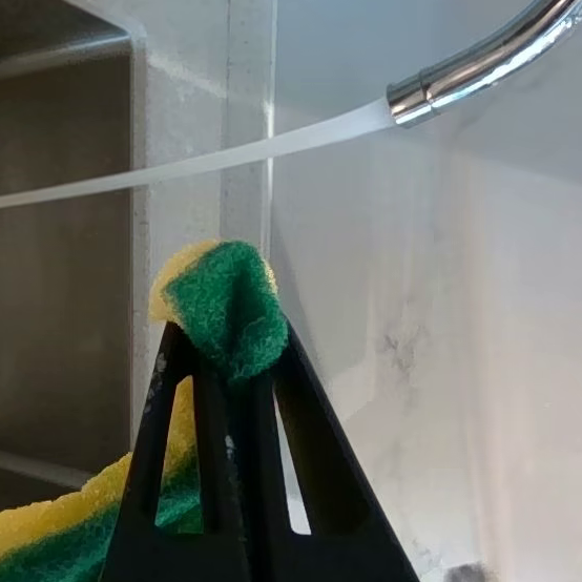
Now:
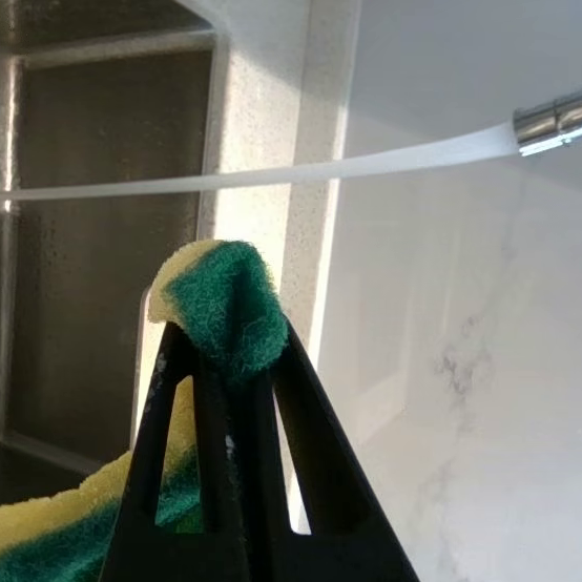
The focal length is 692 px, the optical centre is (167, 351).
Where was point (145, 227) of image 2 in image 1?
[83, 231]
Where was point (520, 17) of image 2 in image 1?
[425, 3]
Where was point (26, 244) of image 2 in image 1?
out of view
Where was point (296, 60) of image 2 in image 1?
[220, 60]
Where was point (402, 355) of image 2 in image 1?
[347, 337]
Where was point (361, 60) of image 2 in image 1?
[282, 56]
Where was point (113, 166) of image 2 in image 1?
[47, 175]
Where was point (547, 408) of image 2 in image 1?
[487, 376]
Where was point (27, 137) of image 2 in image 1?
out of view
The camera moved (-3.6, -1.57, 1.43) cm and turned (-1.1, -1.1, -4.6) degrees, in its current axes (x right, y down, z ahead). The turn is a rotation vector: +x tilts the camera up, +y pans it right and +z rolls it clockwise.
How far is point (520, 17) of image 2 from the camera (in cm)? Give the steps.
In image 1: (425, 3)
Lens distortion: small
Without the rotation = (425, 3) rotated by (1.1, 1.1, 4.6) degrees = (471, 6)
Parallax in x = 471 - 520 = -49 px
Pixels from centre = 471 - 167 = 304 px
Depth = (focal length · move right - pixels from centre · move ahead) / parallax = (692 · (-3.6) - 304 · 1.43) / (-49) = (-2491.2 - 434.72) / (-49) = -2925.92 / (-49) = 59.7 cm
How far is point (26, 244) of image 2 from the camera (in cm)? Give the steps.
In image 1: out of view, so can't triangulate
Depth ≈ 65.5 cm
